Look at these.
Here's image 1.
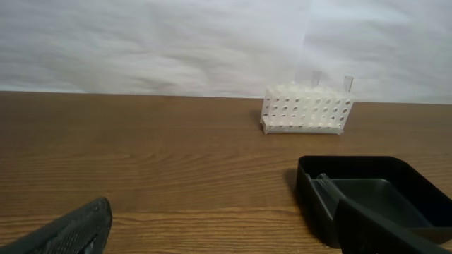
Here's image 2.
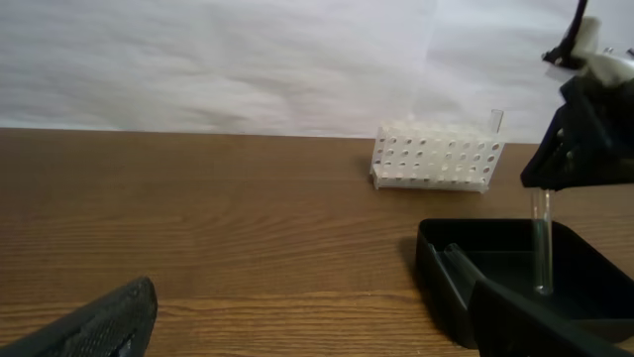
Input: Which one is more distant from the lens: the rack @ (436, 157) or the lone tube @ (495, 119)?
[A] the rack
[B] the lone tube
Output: [B]
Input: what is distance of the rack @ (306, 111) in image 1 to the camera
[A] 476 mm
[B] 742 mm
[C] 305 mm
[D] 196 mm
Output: [A]
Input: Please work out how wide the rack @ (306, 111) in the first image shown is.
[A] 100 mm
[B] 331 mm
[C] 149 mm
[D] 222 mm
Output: [A]
